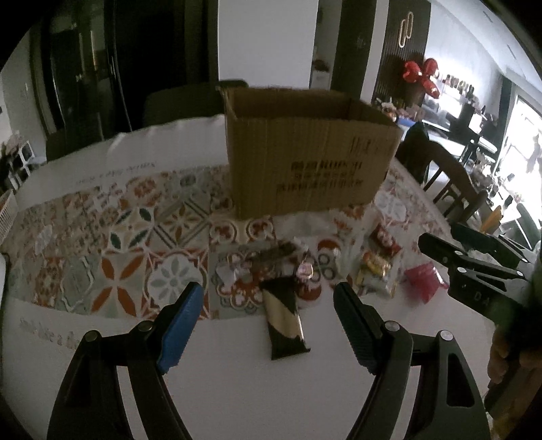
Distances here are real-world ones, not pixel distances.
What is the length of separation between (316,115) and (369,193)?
0.17m

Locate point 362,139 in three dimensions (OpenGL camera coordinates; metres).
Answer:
(0.115, 0.112, -0.219)

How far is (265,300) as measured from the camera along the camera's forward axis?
0.22m

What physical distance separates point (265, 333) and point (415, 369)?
0.648 ft

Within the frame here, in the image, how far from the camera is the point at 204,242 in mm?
271

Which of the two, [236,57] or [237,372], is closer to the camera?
[237,372]

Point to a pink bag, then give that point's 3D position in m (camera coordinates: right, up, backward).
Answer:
(423, 276), at (0.213, -0.063, -0.223)

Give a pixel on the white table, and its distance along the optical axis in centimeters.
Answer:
[237,389], 16.0 centimeters

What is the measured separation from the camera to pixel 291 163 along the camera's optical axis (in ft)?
0.76

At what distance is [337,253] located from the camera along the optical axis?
257 millimetres

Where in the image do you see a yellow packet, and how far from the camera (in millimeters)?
[374,267], 238 millimeters

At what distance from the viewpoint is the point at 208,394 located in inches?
6.05

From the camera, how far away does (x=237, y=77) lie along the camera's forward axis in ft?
3.41

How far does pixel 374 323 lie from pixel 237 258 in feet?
0.67

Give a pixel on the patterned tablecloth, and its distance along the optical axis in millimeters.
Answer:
[128,237], 268 millimeters

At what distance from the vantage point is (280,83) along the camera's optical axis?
1118 millimetres

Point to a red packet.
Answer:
(386, 242)

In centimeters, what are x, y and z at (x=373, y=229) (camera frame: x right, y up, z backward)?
(16.5, 0.1, -29.9)

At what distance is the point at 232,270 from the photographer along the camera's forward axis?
0.760 ft

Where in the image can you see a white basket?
[6,216]

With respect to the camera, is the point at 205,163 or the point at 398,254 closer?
the point at 398,254

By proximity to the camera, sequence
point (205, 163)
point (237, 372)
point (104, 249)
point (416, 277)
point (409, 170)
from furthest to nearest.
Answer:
point (409, 170) > point (205, 163) > point (104, 249) > point (416, 277) > point (237, 372)

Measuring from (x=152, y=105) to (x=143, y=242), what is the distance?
52.7cm
